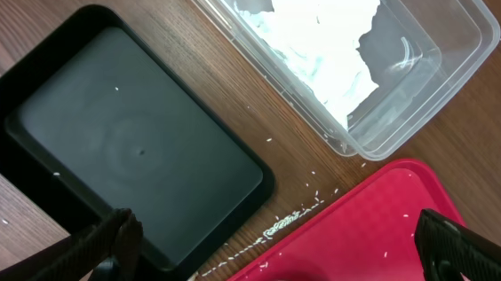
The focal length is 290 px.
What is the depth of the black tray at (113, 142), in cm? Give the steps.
Actual size ≈ 28.0 cm
Edges: (23, 59), (215, 250)
Size in the image = √((215 - 23)² + (250 - 59)²) = 271 px
Depth = focal length × actual size / size in the image = 290 × 28.0 / 271 = 30.0 cm
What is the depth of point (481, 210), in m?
0.391
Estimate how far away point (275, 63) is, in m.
0.246
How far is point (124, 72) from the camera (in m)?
0.319
